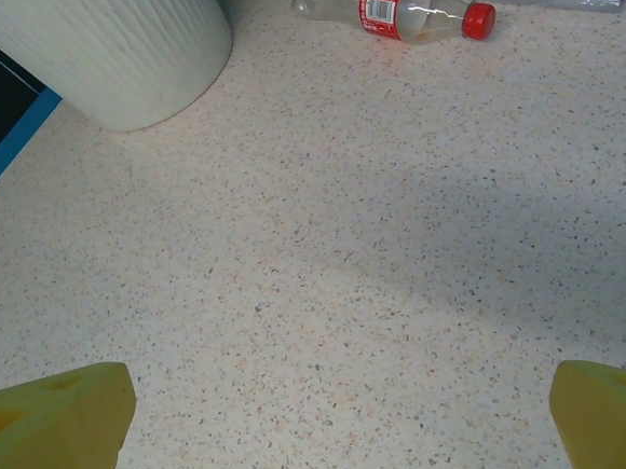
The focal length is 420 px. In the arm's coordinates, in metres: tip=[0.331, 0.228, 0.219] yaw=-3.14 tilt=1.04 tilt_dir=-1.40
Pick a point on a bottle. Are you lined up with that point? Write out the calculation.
Bottle: at (408, 7)
Spot straight below the gripper: (433, 449)
Offset right in the image ≈ 0.029 m (measured parallel to the ground, though from here the point appears left of the landing spot)
Offset up in the image ≈ 0.369 m
Image right, in the arm's axes = (cos(yaw), sin(yaw)) = (cos(-3.14), sin(-3.14)) = (-1.000, -0.002)
Image up, in the arm's axes = (-sin(yaw), cos(yaw)) = (0.002, -1.000)
Move = offset right × image right + offset up × image up = 0.029 × (-1.000, -0.002) + 0.369 × (0.002, -1.000) = (-0.028, -0.369) m
Target = tip + move = (0.331, 0.228) + (-0.028, -0.369) = (0.303, -0.141) m
Length of the move = √((-0.028)² + (-0.369)²) = 0.370 m
Lined up (within 0.02 m)? 0.370 ≥ 0.02, so no
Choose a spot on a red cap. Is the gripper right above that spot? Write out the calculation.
Red cap: at (479, 16)
Spot straight below the gripper: (433, 449)
Offset right in the image ≈ 0.088 m
Offset up in the image ≈ 0.335 m
Image right, in the arm's axes = (cos(yaw), sin(yaw)) = (cos(-3.14), sin(-3.14)) = (-1.000, -0.002)
Image up, in the arm's axes = (-sin(yaw), cos(yaw)) = (0.002, -1.000)
Move = offset right × image right + offset up × image up = 0.088 × (-1.000, -0.002) + 0.335 × (0.002, -1.000) = (-0.087, -0.335) m
Target = tip + move = (0.331, 0.228) + (-0.087, -0.335) = (0.244, -0.107) m
Length of the move = √((-0.087)² + (-0.335)²) = 0.346 m
Lined up (within 0.02 m)? 0.346 ≥ 0.02, so no
